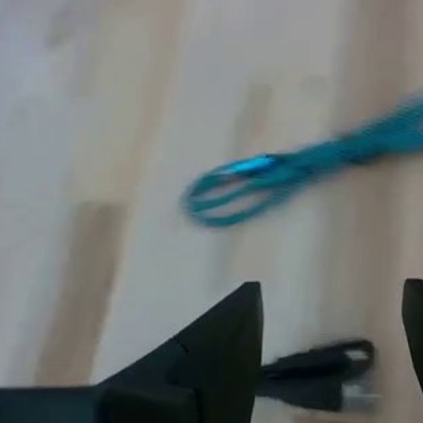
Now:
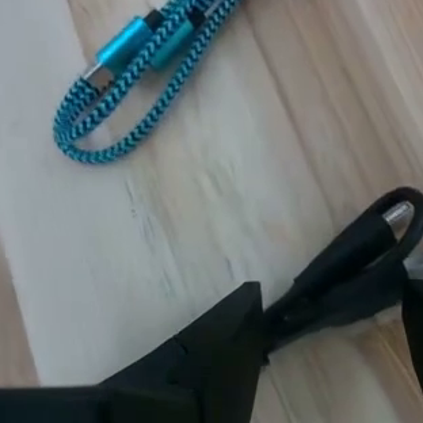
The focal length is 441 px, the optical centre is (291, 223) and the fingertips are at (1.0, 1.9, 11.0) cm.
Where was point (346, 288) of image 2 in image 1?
[302, 383]
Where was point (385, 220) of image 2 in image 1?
[346, 356]
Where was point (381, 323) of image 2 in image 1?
[317, 418]
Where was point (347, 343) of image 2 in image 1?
[287, 418]
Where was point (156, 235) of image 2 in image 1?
[218, 286]
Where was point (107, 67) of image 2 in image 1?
[237, 174]
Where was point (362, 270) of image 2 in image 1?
[318, 376]
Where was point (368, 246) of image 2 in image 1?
[324, 367]
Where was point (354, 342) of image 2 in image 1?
[292, 420]
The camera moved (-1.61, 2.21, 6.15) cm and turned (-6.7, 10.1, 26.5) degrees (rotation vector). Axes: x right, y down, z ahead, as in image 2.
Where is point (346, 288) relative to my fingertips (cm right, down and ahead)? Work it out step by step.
Same point in image 1: (302, 383)
Lens distortion: small
Without the rotation = (302, 383) rotated by (6.7, -10.1, -26.5) degrees = (284, 325)
Parallax in x = 284 - 346 = -62 px
Pixels from centre = 284 - 291 = -7 px
Depth = (focal length × move right - pixels from centre × move ahead) / parallax = (441 × (-1.61) - (-7) × 6.15) / (-62) = (-710.01 - (-43.05)) / (-62) = -666.96 / (-62) = 10.8 cm
Right of the camera = (x - centre x) × depth / focal length = (346 - 291) × 10.8 / 441 = 1.3 cm
Down from the camera = (y - centre y) × depth / focal length = (288 - 223) × 10.8 / 441 = 1.6 cm
Offset = (right, down, depth) - fingertips = (1.3, 1.6, 10.8) - (1.0, 1.9, 11.0) = (0.3, -0.3, -0.2) cm
Between the fingers? yes
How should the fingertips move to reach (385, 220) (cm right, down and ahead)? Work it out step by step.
Same point in image 1: (346, 356)
Lens distortion: small
Without the rotation = (346, 356) rotated by (6.7, -10.1, -26.5) degrees = (310, 282)
Parallax in x = 310 - 385 = -75 px
Pixels from centre = 310 - 291 = 19 px
Depth = (focal length × move right - pixels from centre × move ahead) / parallax = (441 × (-1.61) - 19 × 6.15) / (-75) = (-710.01 - 116.85) / (-75) = -826.86 / (-75) = 11.0 cm
Right of the camera = (x - centre x) × depth / focal length = (385 - 291) × 11.0 / 441 = 2.3 cm
Down from the camera = (y - centre y) × depth / focal length = (220 - 223) × 11.0 / 441 = -0.1 cm
Offset = (right, down, depth) - fingertips = (2.3, -0.1, 11.0) - (1.0, 1.9, 11.0) = (1.3, -2.0, 0.0) cm
Between the fingers? no
